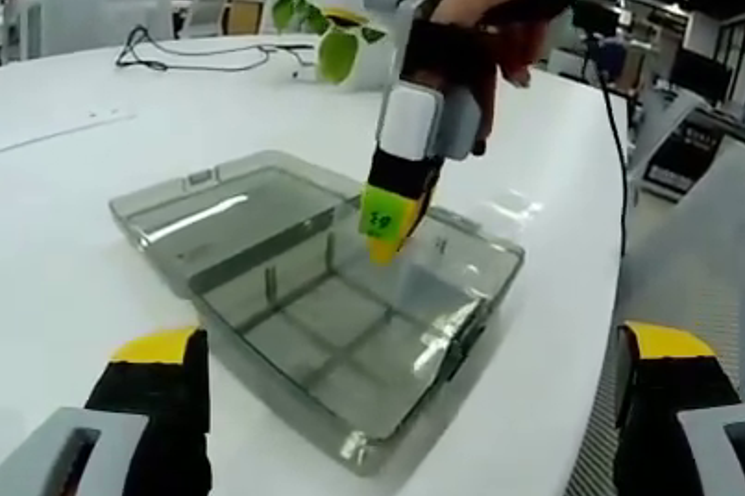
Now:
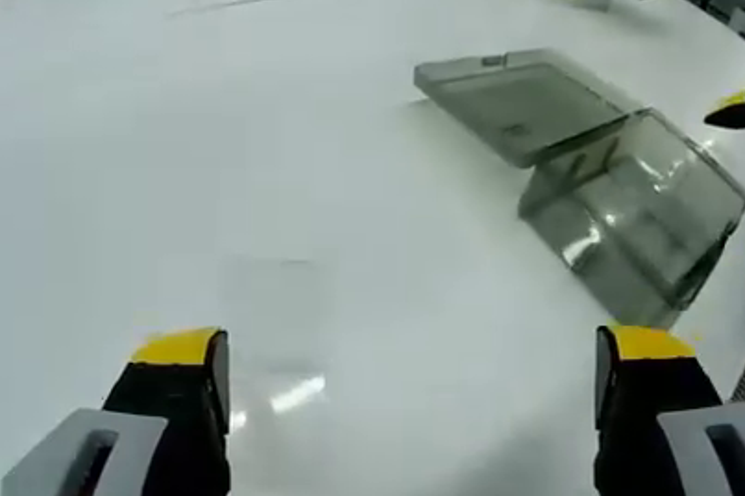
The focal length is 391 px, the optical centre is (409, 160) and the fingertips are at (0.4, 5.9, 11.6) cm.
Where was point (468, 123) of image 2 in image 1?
[150, 255]
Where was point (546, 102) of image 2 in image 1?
[258, 210]
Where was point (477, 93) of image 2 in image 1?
[172, 217]
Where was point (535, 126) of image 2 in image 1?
[221, 245]
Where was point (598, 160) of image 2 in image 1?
[314, 263]
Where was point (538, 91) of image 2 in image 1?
[256, 199]
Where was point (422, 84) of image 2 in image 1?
[117, 220]
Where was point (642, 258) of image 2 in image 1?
[377, 361]
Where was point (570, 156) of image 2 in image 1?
[257, 271]
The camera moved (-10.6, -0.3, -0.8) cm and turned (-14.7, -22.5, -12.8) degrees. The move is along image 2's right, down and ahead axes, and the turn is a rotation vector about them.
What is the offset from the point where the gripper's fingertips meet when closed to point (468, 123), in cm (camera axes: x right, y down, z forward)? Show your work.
Same point in image 1: (150, 255)
Lens distortion: too large to triangulate
Depth by eye ≈ 24.3 cm
Right of the camera = (x - centre x) · depth / focal length = (468 - 409) · 24.3 / 391 = 3.7 cm
Down from the camera = (y - centre y) · depth / focal length = (123 - 160) · 24.3 / 391 = -2.3 cm
Offset = (right, down, depth) - fingertips = (3.7, -2.3, 24.3) - (0.4, 5.9, 11.6) = (3.3, -8.2, 12.7) cm
Between the fingers? no
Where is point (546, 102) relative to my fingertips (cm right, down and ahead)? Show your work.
Same point in image 1: (258, 210)
Lens distortion: too large to triangulate
Depth by eye ≈ 28.2 cm
Right of the camera ≈ 10.4 cm
Down from the camera ≈ -4.4 cm
Offset = (right, down, depth) - fingertips = (10.4, -4.4, 28.2) - (0.4, 5.9, 11.6) = (10.0, -10.3, 16.6) cm
Between the fingers? no
